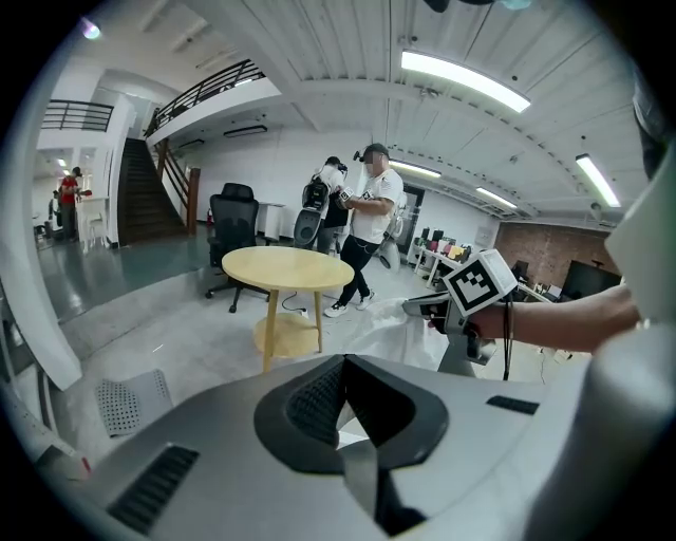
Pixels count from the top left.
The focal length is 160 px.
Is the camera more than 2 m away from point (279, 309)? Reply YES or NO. NO
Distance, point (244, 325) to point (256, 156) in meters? 3.8
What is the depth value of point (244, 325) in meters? 1.2
